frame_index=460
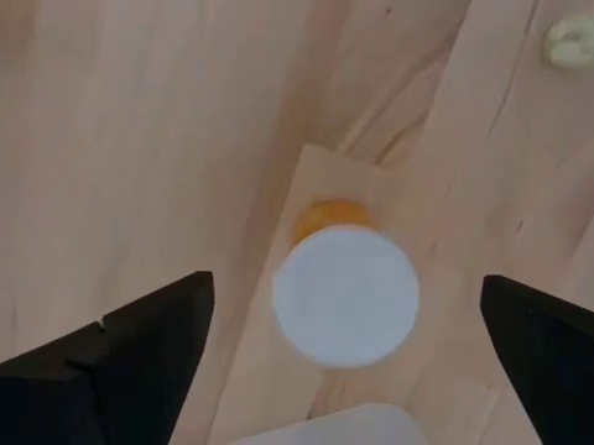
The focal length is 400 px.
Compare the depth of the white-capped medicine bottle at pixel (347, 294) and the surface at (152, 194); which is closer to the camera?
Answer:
Between the white-capped medicine bottle at pixel (347, 294) and the surface at (152, 194), the one that comes first in depth is the white-capped medicine bottle at pixel (347, 294).
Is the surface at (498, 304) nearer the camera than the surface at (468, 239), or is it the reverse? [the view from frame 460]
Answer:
Of the surface at (498, 304) and the surface at (468, 239), nearest the camera position is the surface at (498, 304).
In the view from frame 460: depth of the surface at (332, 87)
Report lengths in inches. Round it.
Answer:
From where the picture was taken, the surface at (332, 87) is about 7 in away.
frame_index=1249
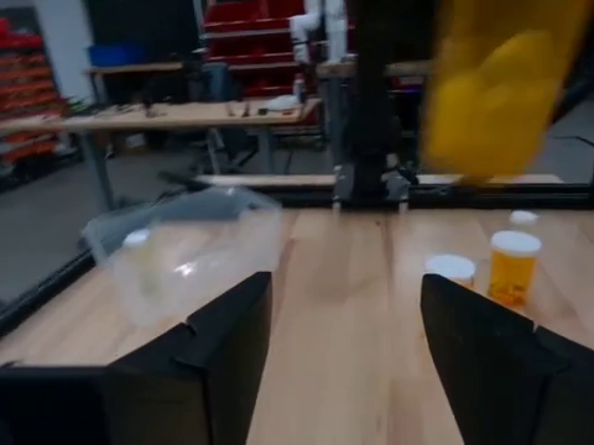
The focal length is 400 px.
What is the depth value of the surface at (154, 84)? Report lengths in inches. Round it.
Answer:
The photo places the surface at (154, 84) at a depth of 128 in.
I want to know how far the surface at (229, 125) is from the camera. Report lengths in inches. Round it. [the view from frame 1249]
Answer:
The distance between the camera and the surface at (229, 125) comes out to 84 in.
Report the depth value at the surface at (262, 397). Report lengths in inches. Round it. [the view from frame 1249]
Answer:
From the look of it, the surface at (262, 397) is 13 in from the camera.
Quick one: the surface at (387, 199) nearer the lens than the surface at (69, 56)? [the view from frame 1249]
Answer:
yes
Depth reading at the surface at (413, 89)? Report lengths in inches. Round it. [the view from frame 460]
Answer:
The distance between the camera and the surface at (413, 89) comes out to 7 in.
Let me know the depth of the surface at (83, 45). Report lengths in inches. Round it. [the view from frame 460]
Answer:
The photo places the surface at (83, 45) at a depth of 7 in.
